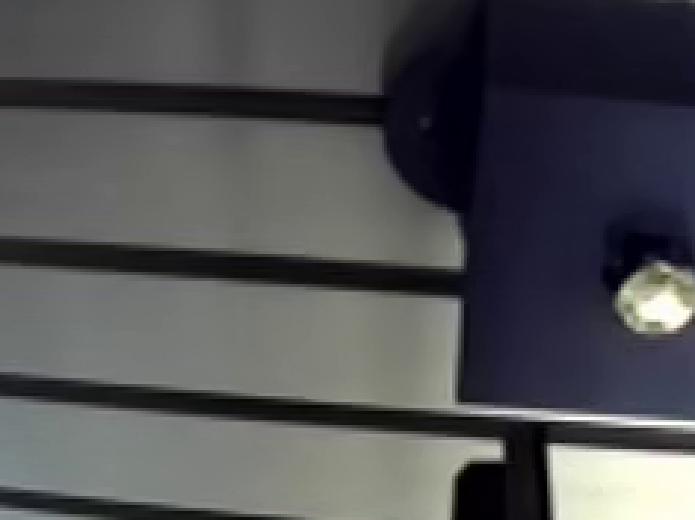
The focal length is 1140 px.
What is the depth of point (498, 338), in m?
0.237
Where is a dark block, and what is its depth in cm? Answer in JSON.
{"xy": [669, 128], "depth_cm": 21.0}
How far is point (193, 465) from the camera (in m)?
0.353
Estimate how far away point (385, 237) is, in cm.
30.4
